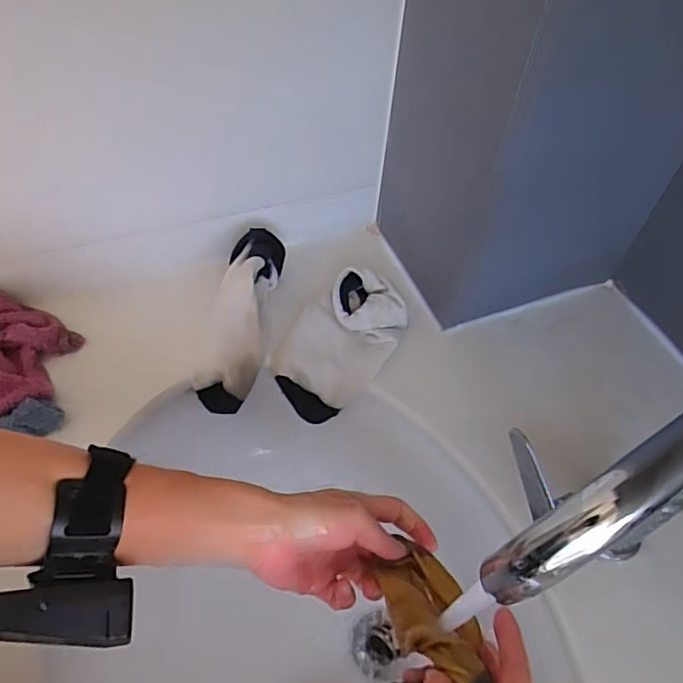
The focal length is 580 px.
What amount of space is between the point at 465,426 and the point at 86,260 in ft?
1.292

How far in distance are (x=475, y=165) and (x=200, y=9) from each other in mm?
309

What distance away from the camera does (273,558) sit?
0.364 m

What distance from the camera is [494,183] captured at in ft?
2.040

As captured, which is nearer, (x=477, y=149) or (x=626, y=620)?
(x=626, y=620)

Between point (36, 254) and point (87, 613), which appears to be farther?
point (36, 254)

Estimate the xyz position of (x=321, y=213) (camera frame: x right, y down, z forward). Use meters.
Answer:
(-0.021, -0.136, 0.609)

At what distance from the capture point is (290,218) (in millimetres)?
600

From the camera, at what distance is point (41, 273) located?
545 millimetres

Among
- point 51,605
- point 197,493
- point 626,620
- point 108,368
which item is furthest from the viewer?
point 108,368

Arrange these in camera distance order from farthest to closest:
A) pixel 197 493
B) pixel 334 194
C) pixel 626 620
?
pixel 334 194
pixel 626 620
pixel 197 493

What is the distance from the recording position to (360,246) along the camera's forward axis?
2.104 ft

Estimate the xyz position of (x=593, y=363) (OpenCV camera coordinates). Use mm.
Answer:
(245, 22, 561)

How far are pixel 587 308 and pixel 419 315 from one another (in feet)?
0.592

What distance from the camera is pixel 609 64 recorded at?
19.89 inches

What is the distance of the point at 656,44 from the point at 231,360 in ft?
1.501

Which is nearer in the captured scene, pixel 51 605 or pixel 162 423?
pixel 51 605

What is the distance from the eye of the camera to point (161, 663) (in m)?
0.434

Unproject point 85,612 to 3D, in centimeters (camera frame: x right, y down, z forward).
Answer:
(-13.7, 14.6, 30.9)

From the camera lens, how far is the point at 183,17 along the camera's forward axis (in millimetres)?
468

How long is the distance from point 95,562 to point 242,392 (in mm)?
234

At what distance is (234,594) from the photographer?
0.481 m

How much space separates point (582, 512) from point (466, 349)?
35.1cm
